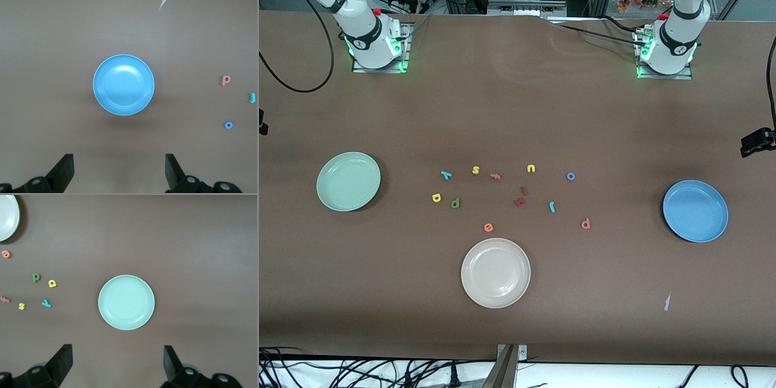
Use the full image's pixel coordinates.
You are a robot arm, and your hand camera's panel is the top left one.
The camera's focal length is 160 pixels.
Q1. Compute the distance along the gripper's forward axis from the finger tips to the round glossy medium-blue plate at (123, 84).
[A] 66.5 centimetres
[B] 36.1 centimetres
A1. [B]

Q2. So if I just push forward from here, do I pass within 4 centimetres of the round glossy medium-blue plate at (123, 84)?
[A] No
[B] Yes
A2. [A]

